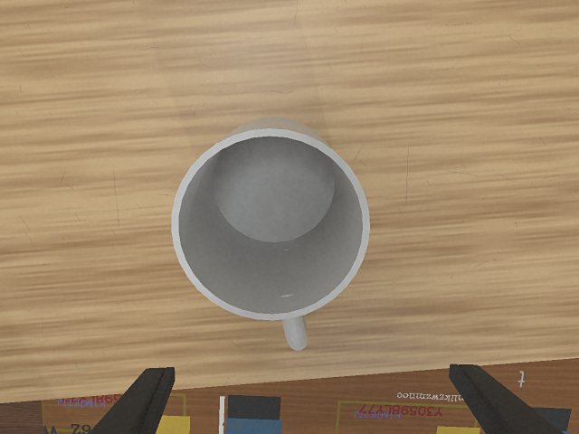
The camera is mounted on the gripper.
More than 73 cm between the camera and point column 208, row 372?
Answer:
No.
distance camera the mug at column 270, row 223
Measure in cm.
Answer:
The mug at column 270, row 223 sits about 31.5 cm away.
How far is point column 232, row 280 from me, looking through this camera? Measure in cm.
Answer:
It's about 23.7 cm away.
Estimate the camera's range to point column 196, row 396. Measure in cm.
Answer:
Estimated at 34.9 cm.
